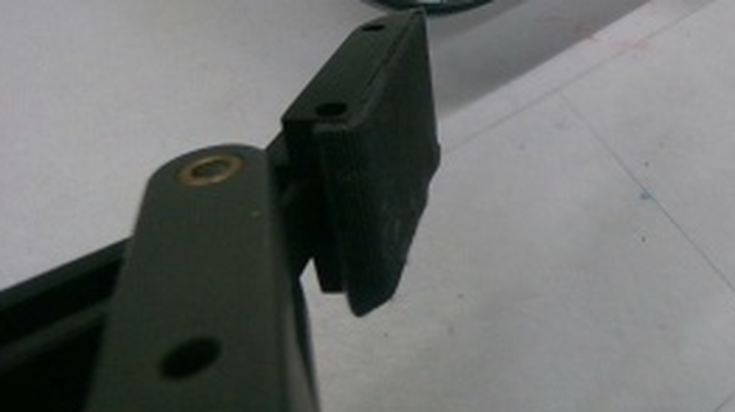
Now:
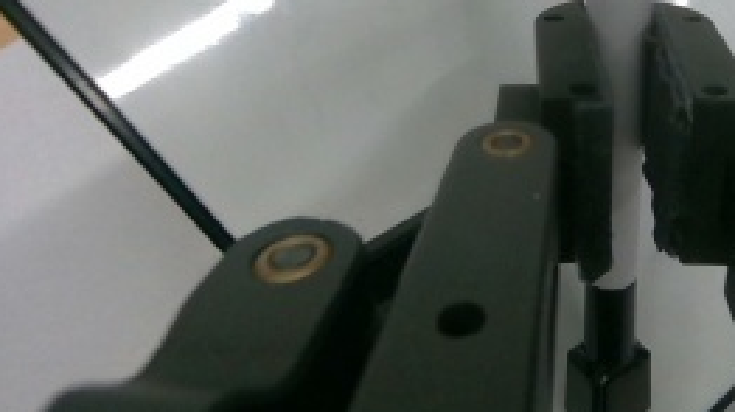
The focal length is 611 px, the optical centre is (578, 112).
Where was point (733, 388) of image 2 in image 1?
out of view
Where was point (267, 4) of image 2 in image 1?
out of view
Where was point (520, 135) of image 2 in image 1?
on the gripper
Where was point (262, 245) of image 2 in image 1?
on the gripper
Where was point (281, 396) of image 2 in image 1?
on the gripper
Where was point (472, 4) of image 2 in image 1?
out of view
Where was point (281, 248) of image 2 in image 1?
on the gripper
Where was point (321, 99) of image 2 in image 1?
out of view
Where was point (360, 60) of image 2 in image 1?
out of view
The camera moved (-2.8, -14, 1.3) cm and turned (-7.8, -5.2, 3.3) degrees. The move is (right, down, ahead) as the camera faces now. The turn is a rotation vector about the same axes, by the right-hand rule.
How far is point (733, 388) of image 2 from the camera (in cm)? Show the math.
Same point in image 1: out of view, so can't triangulate
Depth ≈ 15.2 cm
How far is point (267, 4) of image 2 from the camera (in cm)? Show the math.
Same point in image 1: out of view, so can't triangulate
Depth ≈ 10.7 cm
